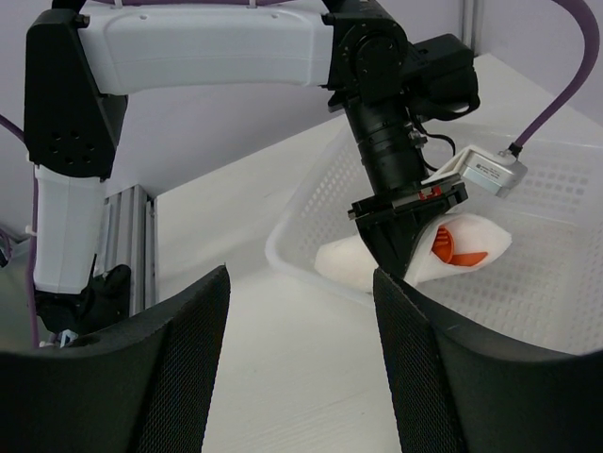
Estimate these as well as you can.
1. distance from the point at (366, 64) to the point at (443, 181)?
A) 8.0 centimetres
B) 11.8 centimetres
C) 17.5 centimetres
B) 11.8 centimetres
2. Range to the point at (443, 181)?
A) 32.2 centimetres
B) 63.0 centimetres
A) 32.2 centimetres
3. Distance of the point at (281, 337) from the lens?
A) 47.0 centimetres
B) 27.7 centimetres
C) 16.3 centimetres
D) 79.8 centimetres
A) 47.0 centimetres
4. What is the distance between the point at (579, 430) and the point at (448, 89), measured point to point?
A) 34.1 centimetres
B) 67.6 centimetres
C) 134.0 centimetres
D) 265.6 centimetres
A) 34.1 centimetres
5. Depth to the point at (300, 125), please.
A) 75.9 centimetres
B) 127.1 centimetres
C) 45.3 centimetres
A) 75.9 centimetres
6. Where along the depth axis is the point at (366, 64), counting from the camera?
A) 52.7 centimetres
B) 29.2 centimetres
B) 29.2 centimetres
